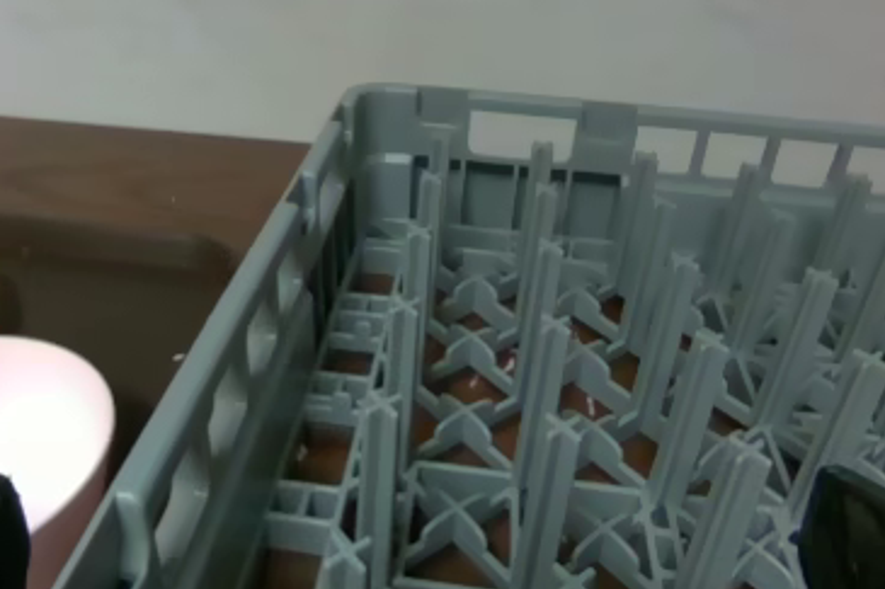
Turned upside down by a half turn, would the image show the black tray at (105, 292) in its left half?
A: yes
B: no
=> B
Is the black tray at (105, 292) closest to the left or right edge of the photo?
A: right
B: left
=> B
